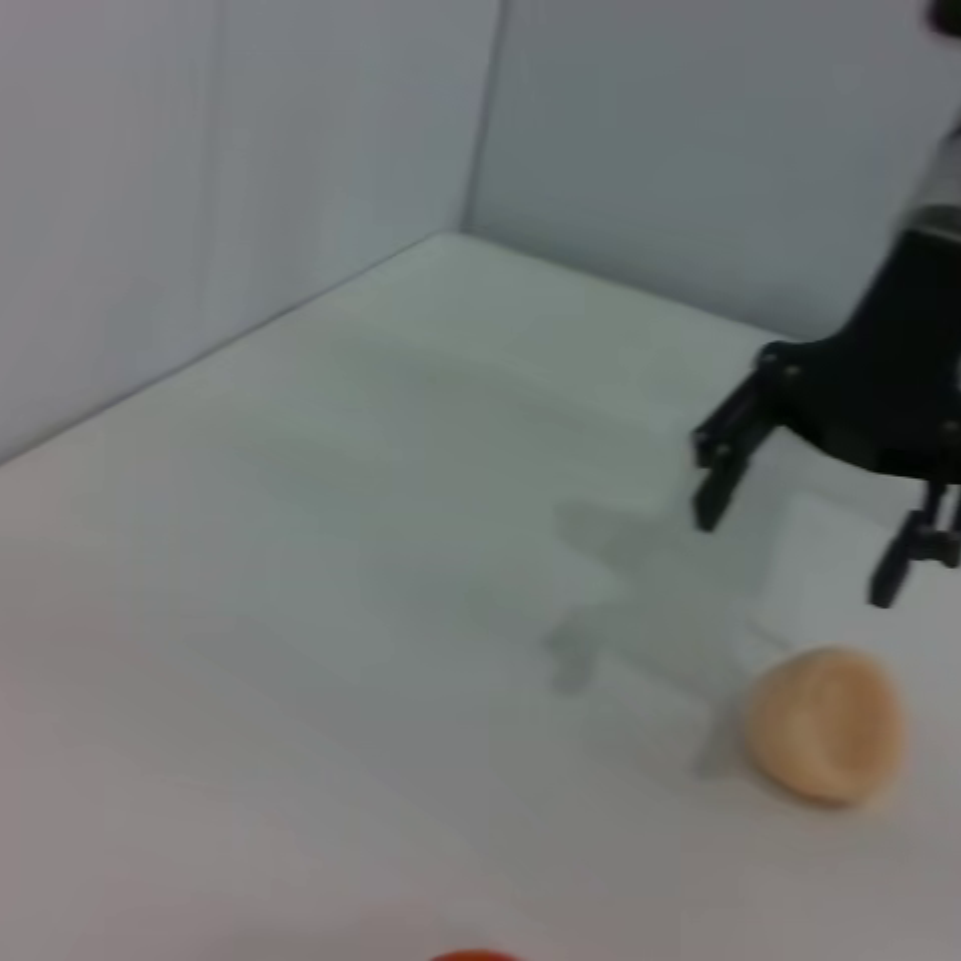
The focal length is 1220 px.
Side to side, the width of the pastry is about 6cm.
